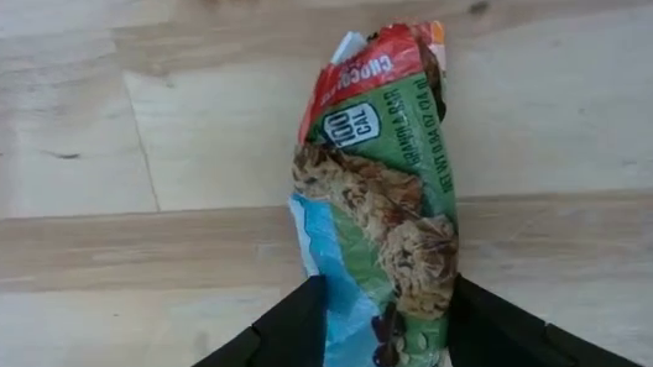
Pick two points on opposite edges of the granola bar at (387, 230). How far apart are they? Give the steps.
Actual size ≈ 3.6 cm
Edges: (299, 237), (457, 225)
Size in pixels = sqrt((457 - 299)^2 + (237 - 225)^2) = 158 px
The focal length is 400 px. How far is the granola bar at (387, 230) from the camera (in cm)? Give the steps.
Depth = focal length * actual size / size in pixels = 400 * 3.6 / 158 = 9.1 cm
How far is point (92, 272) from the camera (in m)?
0.12
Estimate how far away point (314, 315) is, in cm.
8.6
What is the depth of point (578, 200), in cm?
10.7
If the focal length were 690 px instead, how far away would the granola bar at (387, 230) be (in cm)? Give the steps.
Depth = focal length * actual size / size in pixels = 690 * 3.6 / 158 = 15.7 cm
